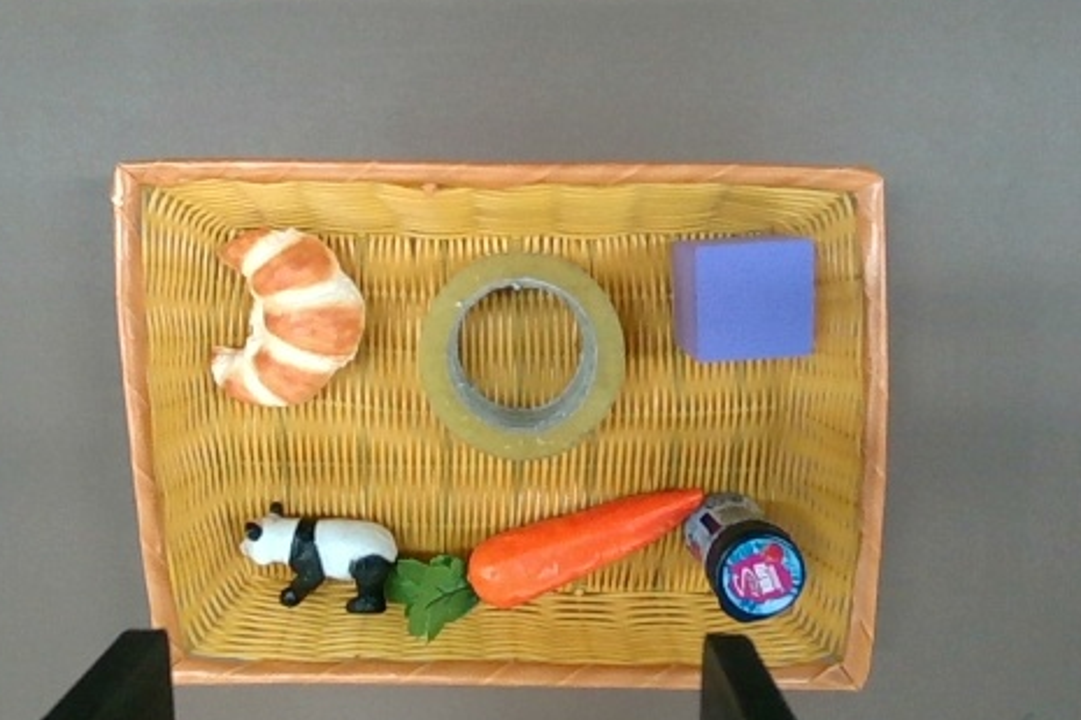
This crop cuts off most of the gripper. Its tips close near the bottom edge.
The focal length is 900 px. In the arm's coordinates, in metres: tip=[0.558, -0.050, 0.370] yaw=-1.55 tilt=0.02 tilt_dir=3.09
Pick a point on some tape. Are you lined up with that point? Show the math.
Tape: at (510, 430)
Where the gripper would land: (477, 385)
Gap right in the image ≈ 0.018 m
Gap up in the image ≈ -0.018 m
Image right, in the arm's axes = (cos(yaw), sin(yaw)) = (cos(-1.55), sin(-1.55)) = (0.021, -1.000)
Image up, in the arm's axes = (-sin(yaw), cos(yaw)) = (1.000, 0.021)
Move = gap right × image right + gap up × image up = 0.018 × (0.021, -1.000) + (-0.018) × (1.000, 0.021) = (-0.018, -0.018) m
New position = tip + move = (0.558, -0.050) + (-0.018, -0.018) = (0.540, -0.068) m
Distance to move = √((-0.018)² + (-0.018)²) = 0.025 m
Lined up (within 0.02 m)? 0.025 ≥ 0.02, so no
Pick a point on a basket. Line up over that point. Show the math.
Basket: at (782, 430)
Where the gripper would land: (477, 385)
Gap right in the image ≈ 0.178 m
Gap up in the image ≈ -0.030 m
Image right, in the arm's axes = (cos(yaw), sin(yaw)) = (cos(-1.55), sin(-1.55)) = (0.021, -1.000)
Image up, in the arm's axes = (-sin(yaw), cos(yaw)) = (1.000, 0.021)
Move = gap right × image right + gap up × image up = 0.178 × (0.021, -1.000) + (-0.030) × (1.000, 0.021) = (-0.026, -0.179) m
New position = tip + move = (0.558, -0.050) + (-0.026, -0.179) = (0.532, -0.229) m
Distance to move = √((-0.026)² + (-0.179)²) = 0.181 m
Lined up before the move (within 0.02 m)? 0.181 ≥ 0.02, so no
